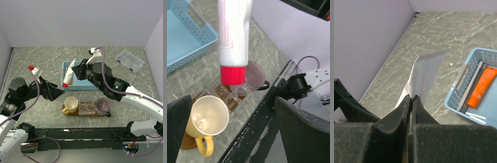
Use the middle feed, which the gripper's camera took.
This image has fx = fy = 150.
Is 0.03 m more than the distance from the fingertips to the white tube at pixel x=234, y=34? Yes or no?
No.

